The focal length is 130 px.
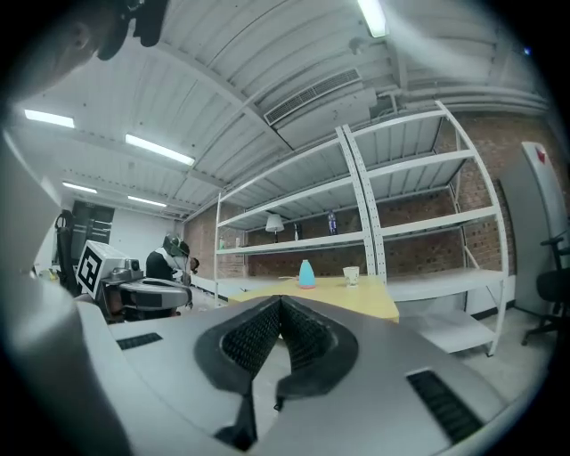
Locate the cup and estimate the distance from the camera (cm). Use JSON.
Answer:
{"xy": [352, 275], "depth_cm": 54.1}

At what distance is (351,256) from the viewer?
4.575 feet

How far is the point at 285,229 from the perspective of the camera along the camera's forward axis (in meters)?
2.002

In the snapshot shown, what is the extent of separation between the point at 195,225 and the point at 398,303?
5.399 meters

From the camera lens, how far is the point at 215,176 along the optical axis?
2.996 metres

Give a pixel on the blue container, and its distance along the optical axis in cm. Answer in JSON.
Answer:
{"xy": [305, 273], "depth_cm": 63.4}

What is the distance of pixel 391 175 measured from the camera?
0.820 metres

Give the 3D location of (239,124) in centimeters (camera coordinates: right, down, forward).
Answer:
(-65.1, -161.3, 171.9)

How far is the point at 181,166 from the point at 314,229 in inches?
117.16

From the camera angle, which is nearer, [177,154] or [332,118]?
[332,118]

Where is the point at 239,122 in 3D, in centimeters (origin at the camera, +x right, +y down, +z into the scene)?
(-64.4, -162.1, 168.9)

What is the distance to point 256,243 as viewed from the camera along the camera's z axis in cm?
231.7

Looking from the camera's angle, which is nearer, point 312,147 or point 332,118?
point 332,118

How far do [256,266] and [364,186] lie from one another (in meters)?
1.981

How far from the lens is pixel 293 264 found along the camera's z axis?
1.823 metres

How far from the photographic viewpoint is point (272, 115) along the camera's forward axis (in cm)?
143.8

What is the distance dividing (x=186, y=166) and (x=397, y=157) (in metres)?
3.658

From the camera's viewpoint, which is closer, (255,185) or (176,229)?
(255,185)

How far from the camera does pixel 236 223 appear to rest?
1902 millimetres
